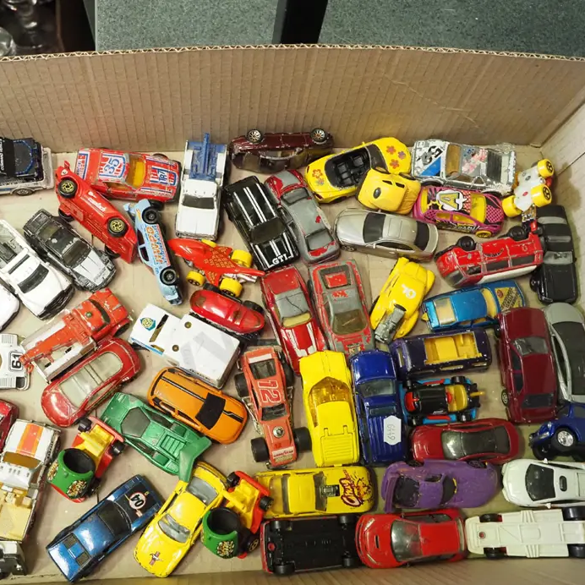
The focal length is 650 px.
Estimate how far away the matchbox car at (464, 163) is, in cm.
46.3
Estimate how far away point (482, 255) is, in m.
0.453
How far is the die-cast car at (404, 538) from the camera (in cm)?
40.6
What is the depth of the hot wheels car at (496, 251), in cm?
46.7
